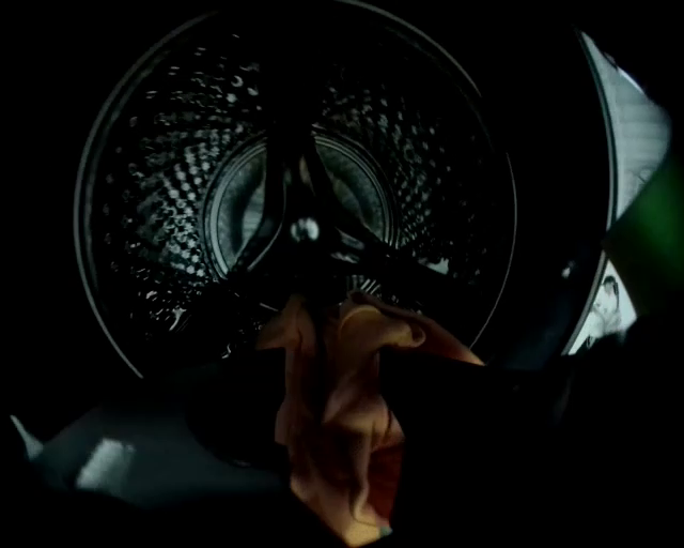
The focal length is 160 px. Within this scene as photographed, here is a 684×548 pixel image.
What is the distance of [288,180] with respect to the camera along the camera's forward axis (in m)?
0.35

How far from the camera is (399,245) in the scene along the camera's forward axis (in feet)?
1.41

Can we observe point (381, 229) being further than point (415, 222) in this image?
Yes

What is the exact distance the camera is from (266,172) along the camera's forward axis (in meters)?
0.33

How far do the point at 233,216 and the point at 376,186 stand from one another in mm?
383

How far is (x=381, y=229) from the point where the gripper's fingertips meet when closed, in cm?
39.9

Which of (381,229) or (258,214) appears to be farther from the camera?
(381,229)

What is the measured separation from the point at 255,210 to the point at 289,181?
0.11 metres

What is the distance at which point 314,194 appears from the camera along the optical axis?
37.5 cm

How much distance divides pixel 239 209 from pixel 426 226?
1.455 feet

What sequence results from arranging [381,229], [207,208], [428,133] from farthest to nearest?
[381,229] → [207,208] → [428,133]

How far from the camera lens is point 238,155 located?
29.5 cm

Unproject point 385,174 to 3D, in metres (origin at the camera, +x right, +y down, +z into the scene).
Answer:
(0.123, -0.258, 0.381)

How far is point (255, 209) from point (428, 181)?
38.7 centimetres

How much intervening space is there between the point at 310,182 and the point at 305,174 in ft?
0.07

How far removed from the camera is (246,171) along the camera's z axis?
320 mm

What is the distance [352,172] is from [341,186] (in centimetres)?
5.7

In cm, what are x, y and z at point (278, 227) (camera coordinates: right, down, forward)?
(-14.1, -10.5, 35.8)

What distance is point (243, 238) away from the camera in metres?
0.36

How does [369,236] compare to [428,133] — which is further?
[369,236]

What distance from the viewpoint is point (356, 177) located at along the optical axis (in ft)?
1.30

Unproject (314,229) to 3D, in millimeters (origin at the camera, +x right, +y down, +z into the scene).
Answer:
(-65, -116, 426)

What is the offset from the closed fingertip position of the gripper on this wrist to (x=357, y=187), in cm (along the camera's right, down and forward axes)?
(4.3, -28.2, 29.5)

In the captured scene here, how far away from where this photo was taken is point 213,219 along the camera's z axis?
328 millimetres

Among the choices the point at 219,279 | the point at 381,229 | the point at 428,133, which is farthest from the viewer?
the point at 381,229

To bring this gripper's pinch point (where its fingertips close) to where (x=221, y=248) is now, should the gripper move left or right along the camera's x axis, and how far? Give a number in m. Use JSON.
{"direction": "left", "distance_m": 0.307}
